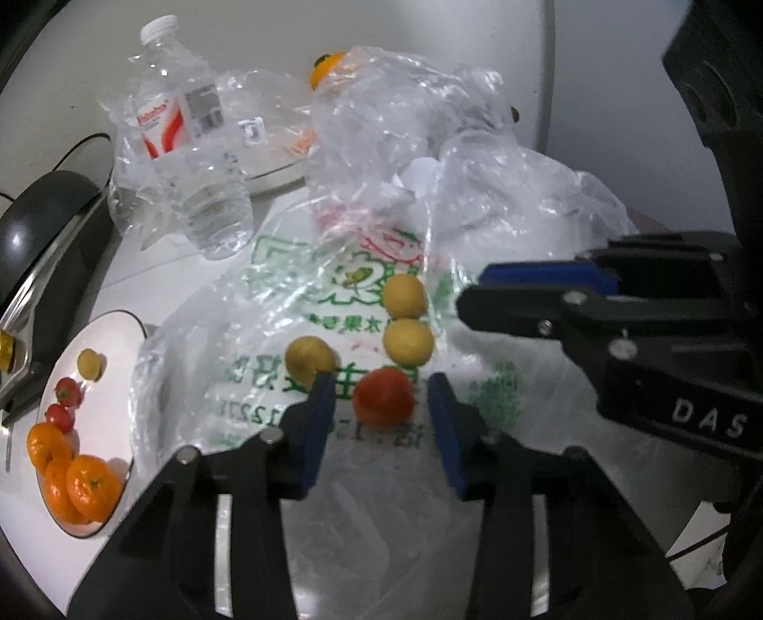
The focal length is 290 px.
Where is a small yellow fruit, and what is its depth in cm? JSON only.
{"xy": [409, 341], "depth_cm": 13.7}
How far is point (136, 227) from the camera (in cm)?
25.9
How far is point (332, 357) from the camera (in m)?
0.14
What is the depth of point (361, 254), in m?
0.20
